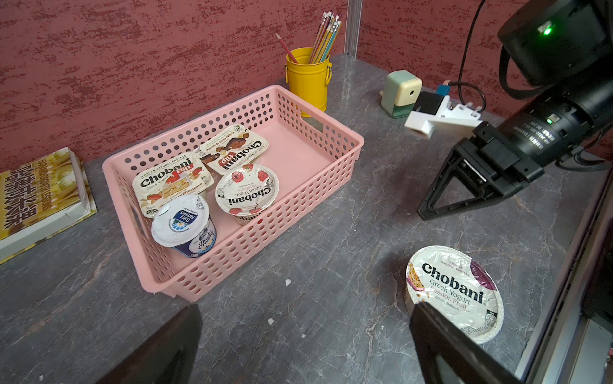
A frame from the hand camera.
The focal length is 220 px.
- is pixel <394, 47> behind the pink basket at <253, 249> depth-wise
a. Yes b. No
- a
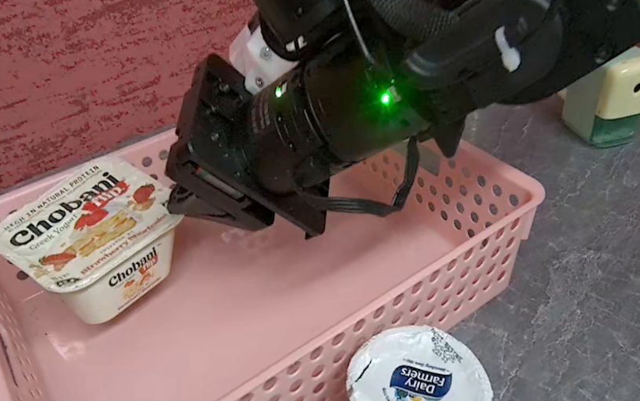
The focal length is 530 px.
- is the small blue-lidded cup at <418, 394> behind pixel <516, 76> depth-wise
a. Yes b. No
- a
